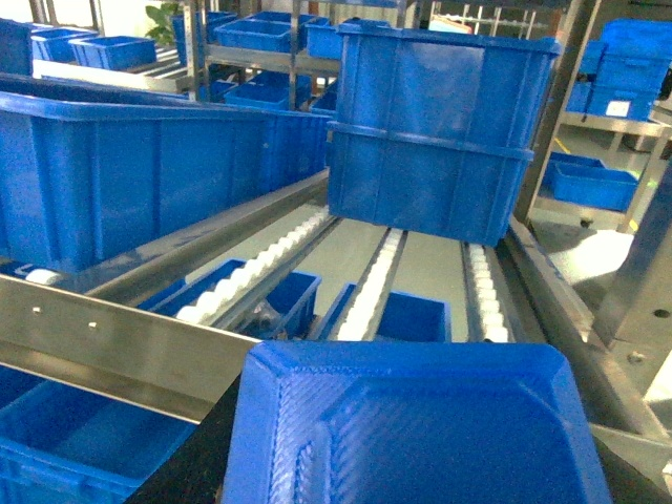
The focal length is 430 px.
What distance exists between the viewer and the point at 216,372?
354 millimetres

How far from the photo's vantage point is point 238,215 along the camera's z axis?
66.0cm

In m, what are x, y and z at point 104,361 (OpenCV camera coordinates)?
(-0.215, 0.090, 0.379)

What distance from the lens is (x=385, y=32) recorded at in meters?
0.660

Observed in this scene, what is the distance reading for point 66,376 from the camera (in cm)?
38.7

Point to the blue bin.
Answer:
(74,458)

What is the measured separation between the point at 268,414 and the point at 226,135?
2.134ft

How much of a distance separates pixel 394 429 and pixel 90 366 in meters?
0.404

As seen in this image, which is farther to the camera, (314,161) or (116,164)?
(314,161)

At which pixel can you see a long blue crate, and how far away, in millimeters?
[127,168], 455 millimeters

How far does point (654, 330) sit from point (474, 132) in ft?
1.413

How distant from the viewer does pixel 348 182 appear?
0.787 m

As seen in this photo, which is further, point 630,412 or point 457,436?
point 630,412

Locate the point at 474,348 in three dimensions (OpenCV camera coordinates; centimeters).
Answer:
(2.2, 1.5, 7.4)

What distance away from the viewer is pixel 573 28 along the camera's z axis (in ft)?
2.700

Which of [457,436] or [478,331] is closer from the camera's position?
[457,436]

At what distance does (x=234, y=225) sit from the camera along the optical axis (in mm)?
635

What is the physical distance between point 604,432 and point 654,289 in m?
0.146

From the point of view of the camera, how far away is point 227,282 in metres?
0.479
